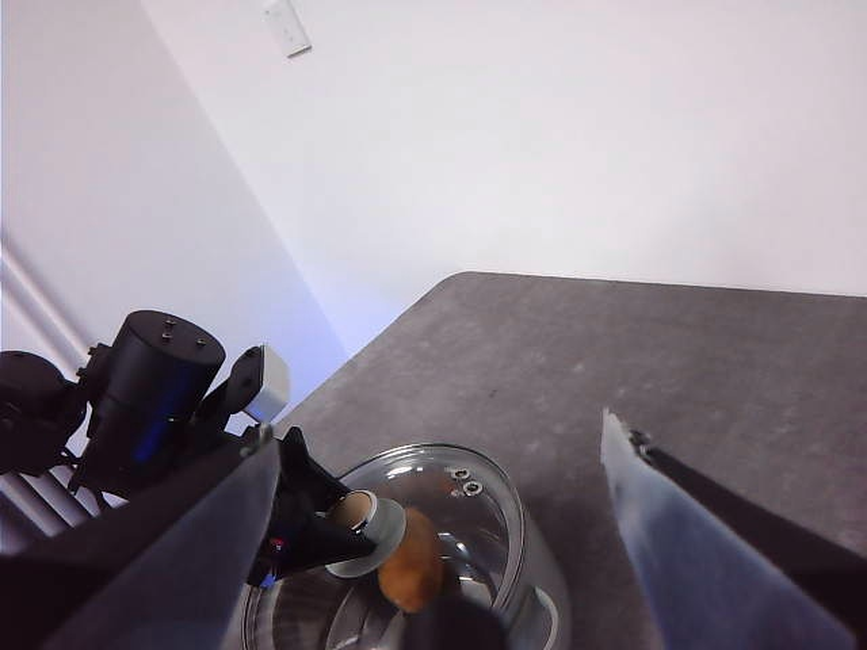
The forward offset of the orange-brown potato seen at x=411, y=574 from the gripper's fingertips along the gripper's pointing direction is 276 mm.
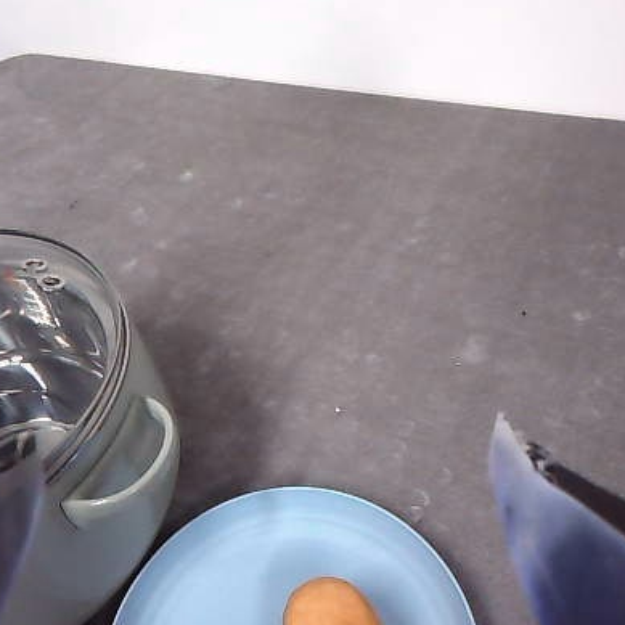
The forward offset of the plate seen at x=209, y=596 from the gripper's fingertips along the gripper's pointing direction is 225 mm.
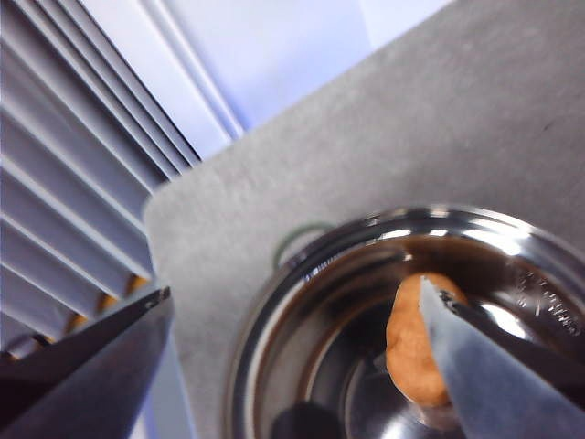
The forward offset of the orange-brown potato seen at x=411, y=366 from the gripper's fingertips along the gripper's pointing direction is 100 mm.
